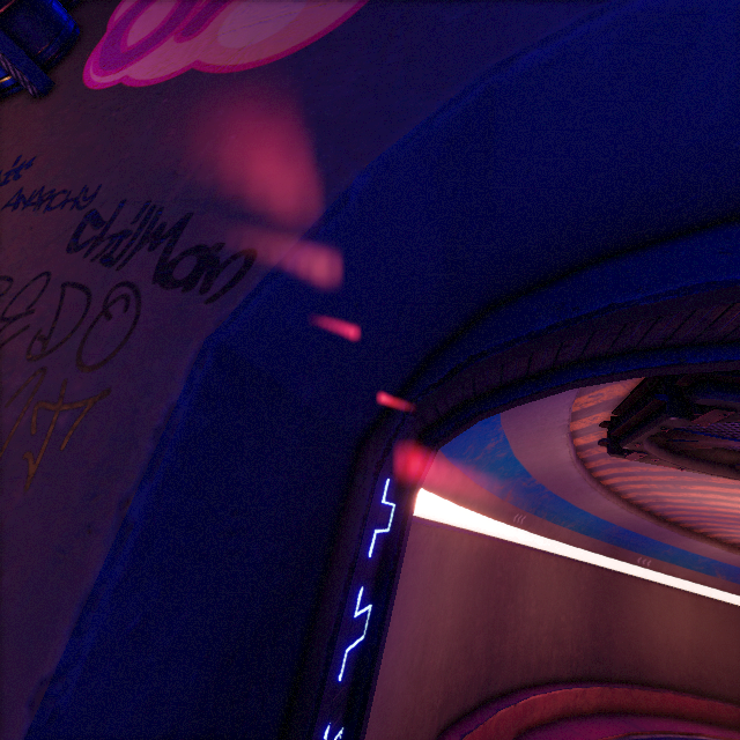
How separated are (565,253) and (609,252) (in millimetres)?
656

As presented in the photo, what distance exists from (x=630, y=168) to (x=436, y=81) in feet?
6.58

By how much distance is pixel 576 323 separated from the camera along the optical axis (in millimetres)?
3990

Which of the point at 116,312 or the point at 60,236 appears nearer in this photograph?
the point at 116,312

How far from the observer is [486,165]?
8.51 ft

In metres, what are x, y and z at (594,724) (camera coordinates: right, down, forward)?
(11.92, 18.78, 19.61)

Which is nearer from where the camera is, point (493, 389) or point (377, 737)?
point (493, 389)

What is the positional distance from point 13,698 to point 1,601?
40cm

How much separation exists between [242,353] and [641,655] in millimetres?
35180

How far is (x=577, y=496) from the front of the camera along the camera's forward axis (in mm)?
17984

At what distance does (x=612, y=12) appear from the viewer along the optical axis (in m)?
2.02

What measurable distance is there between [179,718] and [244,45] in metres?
4.72

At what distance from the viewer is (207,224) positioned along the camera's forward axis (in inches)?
88.7

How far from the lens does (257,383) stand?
7.48 ft

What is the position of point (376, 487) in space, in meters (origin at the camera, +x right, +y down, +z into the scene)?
(0.07, 1.25, 3.95)

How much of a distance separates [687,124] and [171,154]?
12.7 feet

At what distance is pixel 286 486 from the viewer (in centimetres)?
277

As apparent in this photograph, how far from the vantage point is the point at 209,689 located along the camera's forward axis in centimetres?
228

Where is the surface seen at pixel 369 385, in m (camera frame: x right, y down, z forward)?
(-0.01, 0.15, 3.50)

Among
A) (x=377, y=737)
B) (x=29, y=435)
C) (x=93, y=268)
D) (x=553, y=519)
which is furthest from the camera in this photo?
(x=553, y=519)

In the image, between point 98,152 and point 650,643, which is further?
point 650,643

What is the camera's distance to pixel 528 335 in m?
4.07

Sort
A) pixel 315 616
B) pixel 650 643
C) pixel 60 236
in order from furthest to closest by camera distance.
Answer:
pixel 650 643 → pixel 315 616 → pixel 60 236
